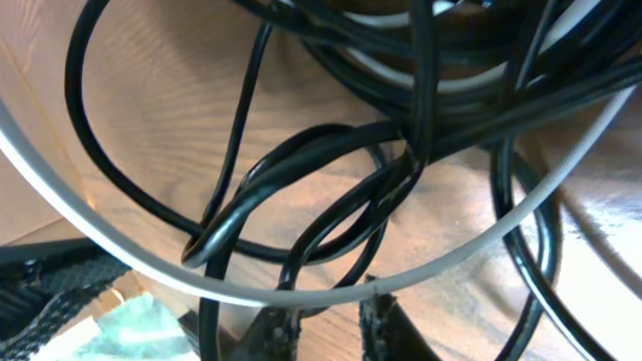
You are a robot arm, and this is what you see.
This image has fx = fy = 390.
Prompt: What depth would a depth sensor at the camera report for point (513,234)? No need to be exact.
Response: 9 cm

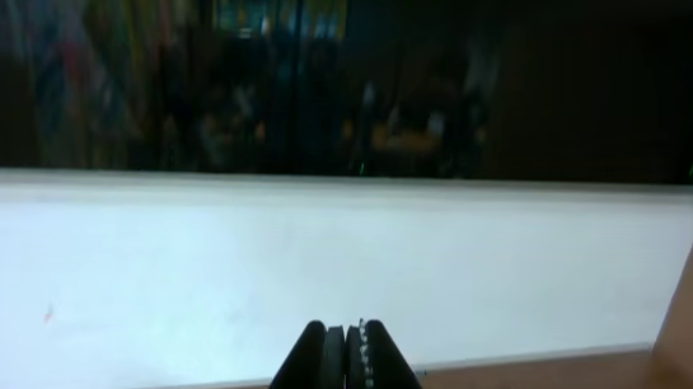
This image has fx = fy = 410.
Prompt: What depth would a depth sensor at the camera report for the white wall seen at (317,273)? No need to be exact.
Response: 70 cm

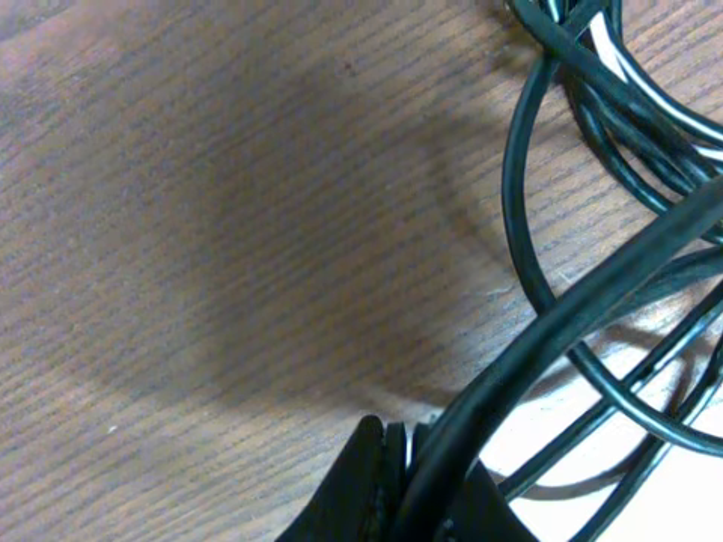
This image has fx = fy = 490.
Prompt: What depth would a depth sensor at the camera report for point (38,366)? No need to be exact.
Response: 14 cm

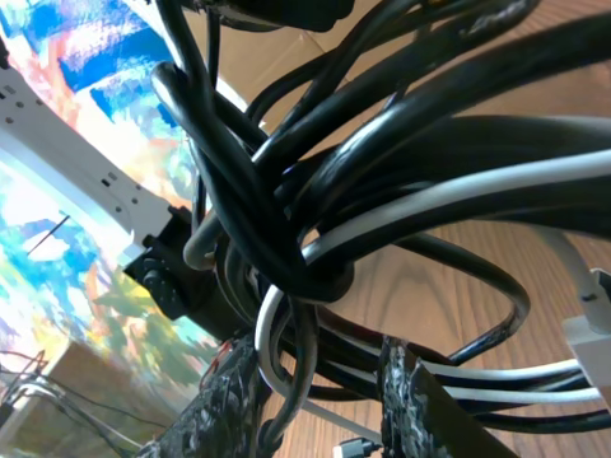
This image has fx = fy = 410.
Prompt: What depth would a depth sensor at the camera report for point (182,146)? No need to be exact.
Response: 96 cm

